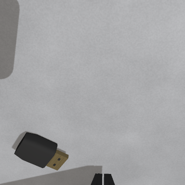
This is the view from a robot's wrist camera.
Depth reading at the plug at column 40, row 151? Tell me briefly. Around 0.127 m.
Using depth, how far is the plug at column 40, row 151 from the spot at pixel column 114, row 55? Tell me briefly. Around 0.070 m.
Tell me the distance between the camera and the spot at pixel column 11, row 60. Tell me briefly. About 0.107 m.
